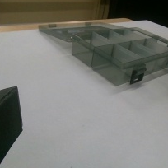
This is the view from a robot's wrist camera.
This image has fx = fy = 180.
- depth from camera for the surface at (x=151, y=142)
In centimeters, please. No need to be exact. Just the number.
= 20
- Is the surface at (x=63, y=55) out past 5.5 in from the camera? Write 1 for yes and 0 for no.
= 1
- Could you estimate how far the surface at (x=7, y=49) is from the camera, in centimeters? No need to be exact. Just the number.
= 34
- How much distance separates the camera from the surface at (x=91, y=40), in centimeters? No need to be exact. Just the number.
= 36
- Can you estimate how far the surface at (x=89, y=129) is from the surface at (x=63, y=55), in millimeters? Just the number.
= 186
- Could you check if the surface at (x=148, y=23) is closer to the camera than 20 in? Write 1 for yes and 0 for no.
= 0
